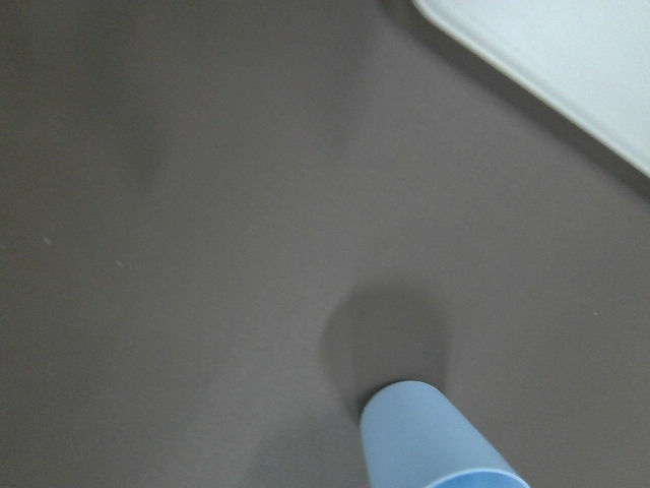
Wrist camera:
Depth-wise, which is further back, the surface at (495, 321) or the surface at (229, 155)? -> The surface at (495, 321) is deeper.
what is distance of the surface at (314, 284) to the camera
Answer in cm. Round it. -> 25 cm from the camera.
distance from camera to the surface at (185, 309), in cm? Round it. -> Approximately 24 cm.
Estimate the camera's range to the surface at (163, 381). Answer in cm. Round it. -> It's roughly 26 cm from the lens.
